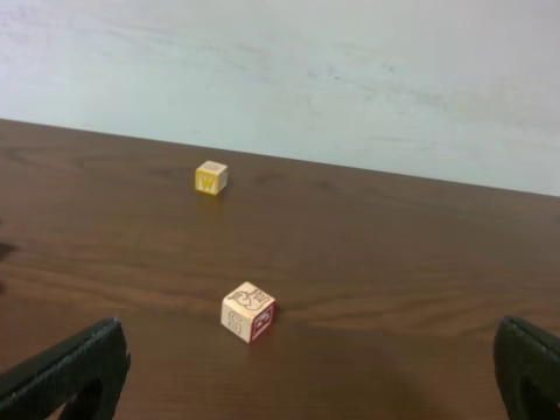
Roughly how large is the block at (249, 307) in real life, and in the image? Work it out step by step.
Physical size: about 3.9 cm
Opposite edges: (232, 332), (262, 290)
Size in pixels = sqrt((262 - 232)^2 + (332 - 290)^2) = 52 px
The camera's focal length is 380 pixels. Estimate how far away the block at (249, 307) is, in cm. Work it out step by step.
Distance = focal length * physical size / size in pixels = 380 * 3.9 / 52 = 28.5 cm
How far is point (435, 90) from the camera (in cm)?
60.8
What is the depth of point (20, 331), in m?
0.27
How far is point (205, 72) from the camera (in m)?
0.57
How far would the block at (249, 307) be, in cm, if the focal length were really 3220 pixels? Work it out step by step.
Distance = focal length * physical size / size in pixels = 3220 * 3.9 / 52 = 241.5 cm
